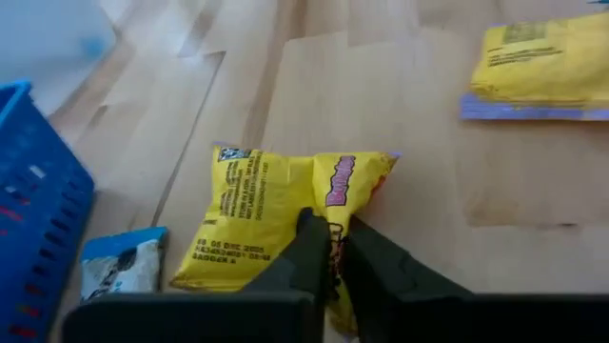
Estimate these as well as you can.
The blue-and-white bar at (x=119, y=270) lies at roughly 113 mm from the camera.
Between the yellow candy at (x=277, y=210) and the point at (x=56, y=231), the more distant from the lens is the point at (x=56, y=231).
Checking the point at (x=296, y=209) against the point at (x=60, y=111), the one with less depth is the point at (x=296, y=209).
